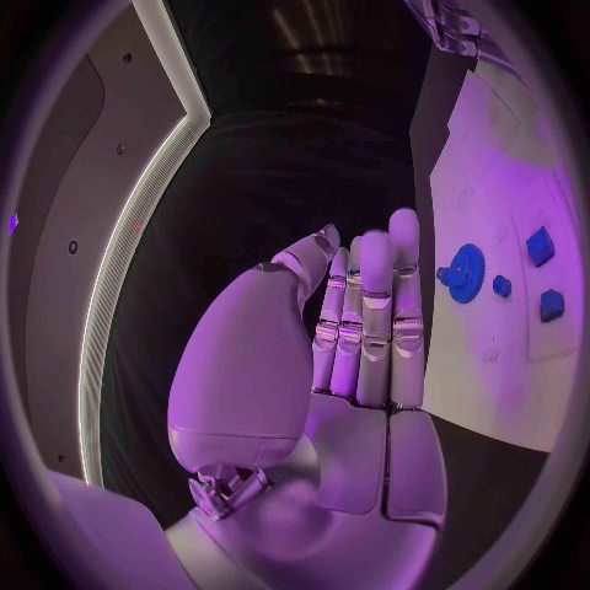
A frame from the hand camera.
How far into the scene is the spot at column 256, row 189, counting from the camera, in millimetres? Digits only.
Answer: 878
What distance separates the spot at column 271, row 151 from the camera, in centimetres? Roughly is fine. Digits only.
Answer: 95
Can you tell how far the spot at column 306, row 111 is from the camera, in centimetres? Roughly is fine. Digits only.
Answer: 103
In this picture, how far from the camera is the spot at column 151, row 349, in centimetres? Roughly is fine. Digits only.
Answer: 74
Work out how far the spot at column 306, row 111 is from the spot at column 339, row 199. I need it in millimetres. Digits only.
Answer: 844
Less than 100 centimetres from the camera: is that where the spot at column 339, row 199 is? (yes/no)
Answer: Yes
